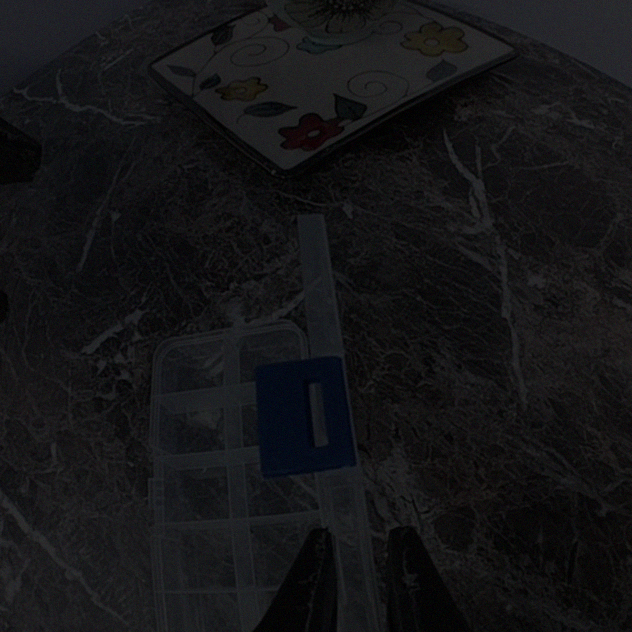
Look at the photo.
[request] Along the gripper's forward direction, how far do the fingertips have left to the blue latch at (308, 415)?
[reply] 0.5 inches.
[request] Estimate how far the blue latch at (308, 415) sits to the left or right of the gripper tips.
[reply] Left: 0.4 inches.
